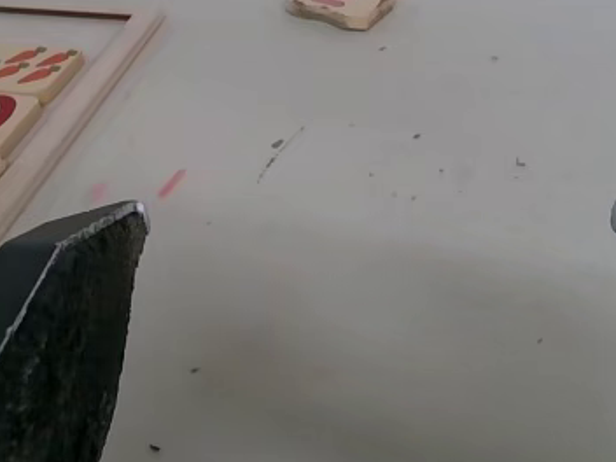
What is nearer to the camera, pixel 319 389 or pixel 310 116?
pixel 319 389

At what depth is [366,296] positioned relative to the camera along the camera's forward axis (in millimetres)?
146

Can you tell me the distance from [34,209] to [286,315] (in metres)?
0.072

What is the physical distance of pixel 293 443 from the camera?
122 mm

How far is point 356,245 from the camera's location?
0.517 feet

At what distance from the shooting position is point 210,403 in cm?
12.8

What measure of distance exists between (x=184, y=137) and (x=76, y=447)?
0.126 metres

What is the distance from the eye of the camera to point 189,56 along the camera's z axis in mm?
224

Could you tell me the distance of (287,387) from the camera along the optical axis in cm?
13.1

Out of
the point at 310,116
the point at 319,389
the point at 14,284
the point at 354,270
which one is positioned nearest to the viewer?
the point at 14,284

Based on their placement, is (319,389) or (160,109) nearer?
(319,389)

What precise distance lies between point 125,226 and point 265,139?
9.9 centimetres

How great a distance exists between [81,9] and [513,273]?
18.4 centimetres

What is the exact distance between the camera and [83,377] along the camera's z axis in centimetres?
7.9

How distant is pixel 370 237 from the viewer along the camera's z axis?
16.0 centimetres

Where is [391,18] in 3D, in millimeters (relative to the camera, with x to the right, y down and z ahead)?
(29, -75, 239)

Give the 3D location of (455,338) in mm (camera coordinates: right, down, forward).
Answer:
(29, 21, 137)

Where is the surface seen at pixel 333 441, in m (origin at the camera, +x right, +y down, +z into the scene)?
(0.004, 0.037, 0.123)

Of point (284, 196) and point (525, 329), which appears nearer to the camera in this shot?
point (525, 329)

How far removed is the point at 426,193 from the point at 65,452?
0.115 metres

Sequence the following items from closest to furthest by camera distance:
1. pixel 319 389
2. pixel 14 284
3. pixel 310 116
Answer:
pixel 14 284 → pixel 319 389 → pixel 310 116

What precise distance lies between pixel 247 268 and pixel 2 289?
0.281 ft

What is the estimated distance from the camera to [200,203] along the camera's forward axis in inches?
6.71
